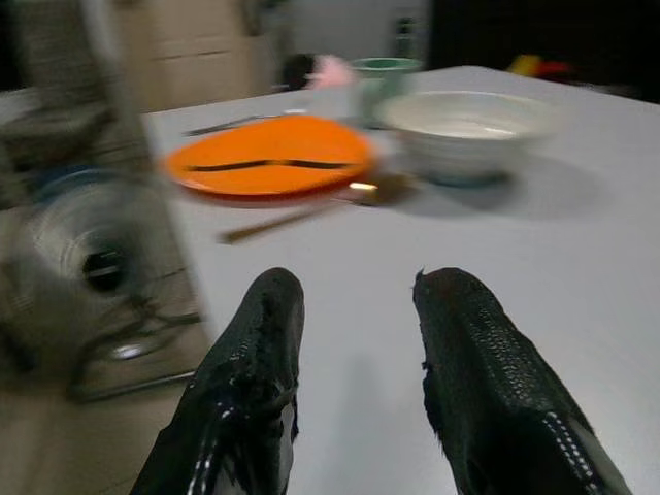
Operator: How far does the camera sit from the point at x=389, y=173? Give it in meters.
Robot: 0.438
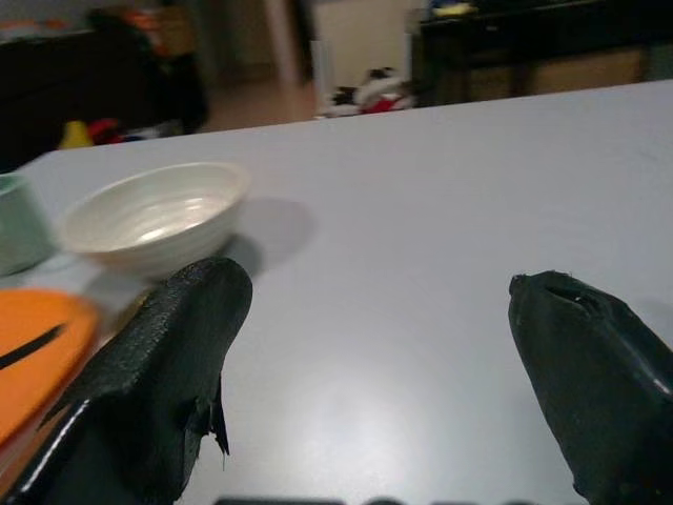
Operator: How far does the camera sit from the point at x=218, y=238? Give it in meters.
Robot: 0.349
